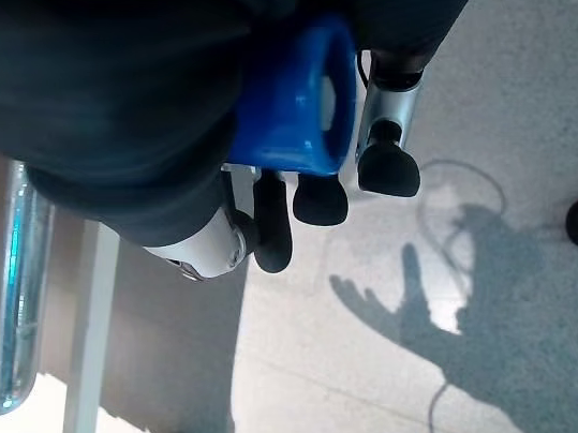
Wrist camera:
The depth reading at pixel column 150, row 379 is 64.7cm.
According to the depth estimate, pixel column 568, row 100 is 40.5cm from the camera.
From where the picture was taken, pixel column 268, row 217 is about 13.9cm away.
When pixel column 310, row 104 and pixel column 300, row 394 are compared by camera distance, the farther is pixel column 300, row 394.
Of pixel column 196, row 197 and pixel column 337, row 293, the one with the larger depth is pixel column 337, row 293.
